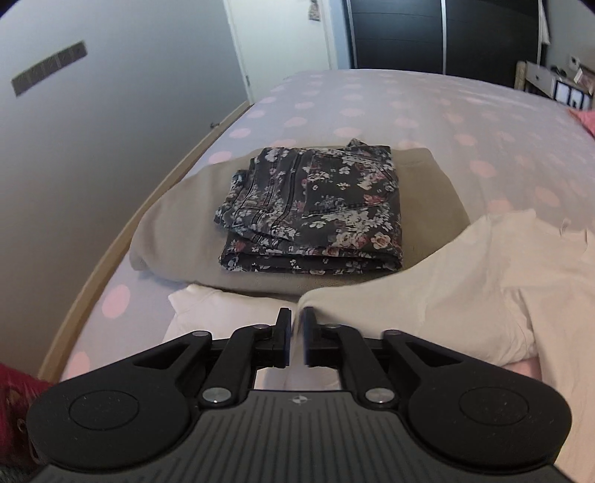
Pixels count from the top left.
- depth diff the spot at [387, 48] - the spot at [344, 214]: 140 cm
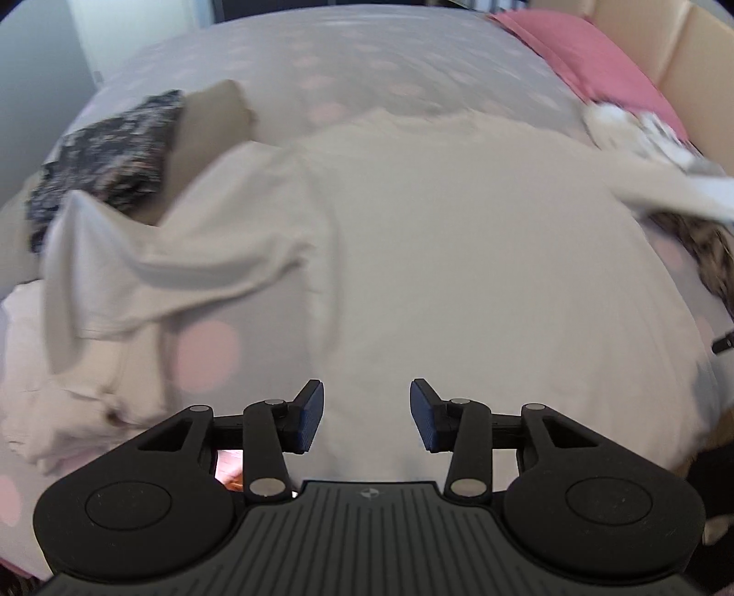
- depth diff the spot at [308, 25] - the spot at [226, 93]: 33 cm
